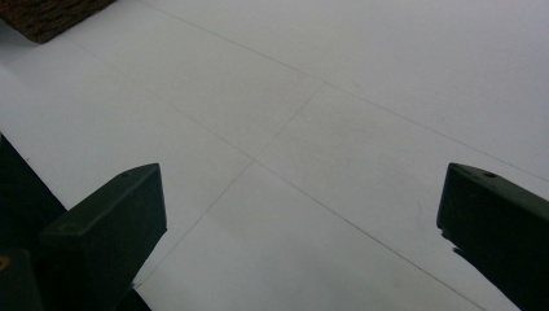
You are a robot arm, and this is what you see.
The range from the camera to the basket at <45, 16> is 30.3 cm.
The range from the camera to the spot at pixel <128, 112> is 24.5 cm.
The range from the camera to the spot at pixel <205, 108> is 23.8 cm.
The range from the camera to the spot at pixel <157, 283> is 16.7 cm.
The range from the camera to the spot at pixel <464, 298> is 14.5 cm.
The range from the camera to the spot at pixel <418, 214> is 17.1 cm.
